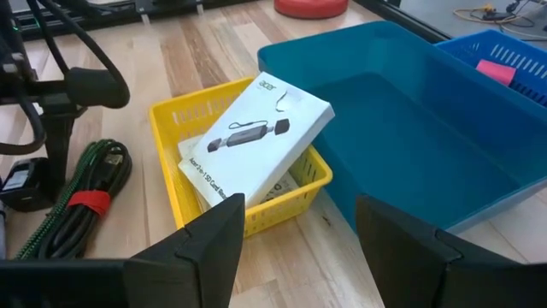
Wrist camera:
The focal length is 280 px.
1. What distance along the pointing axis separates the jaws from the big blue bin located at (x=410, y=111)? Answer in a sentence.
The axial distance from the jaws to the big blue bin located at (x=410, y=111) is 24.0 centimeters.
2. How far should the hand move laterally to line up with the big blue bin located at (x=410, y=111)? Answer in a sentence.
For the fingers to line up with the big blue bin located at (x=410, y=111), the hand should shift 15.5 centimeters to the right.
3. How far apart are the jaw tips and the flat white box located at (x=255, y=136)? Answer in a sentence.
The flat white box located at (x=255, y=136) sits 12.5 centimeters from the gripper's fingertips.
